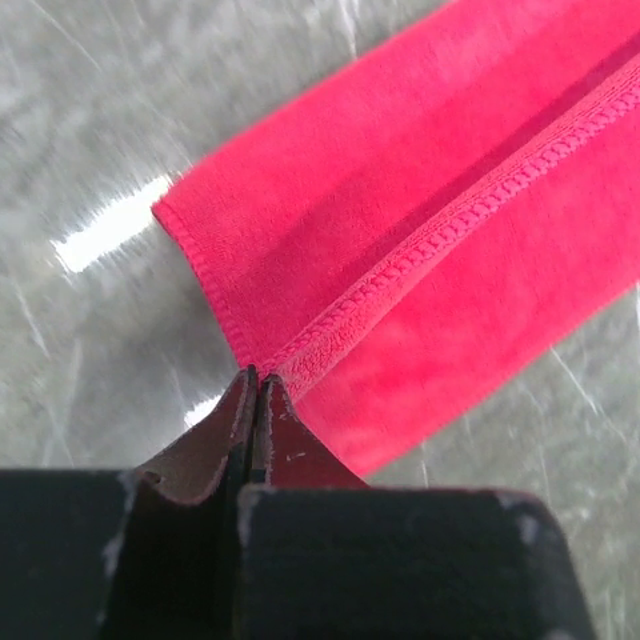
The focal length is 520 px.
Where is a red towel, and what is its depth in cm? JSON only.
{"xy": [394, 206], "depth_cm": 21.7}
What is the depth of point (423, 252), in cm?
16.6
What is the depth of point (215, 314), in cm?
21.2
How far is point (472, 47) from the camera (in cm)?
21.6
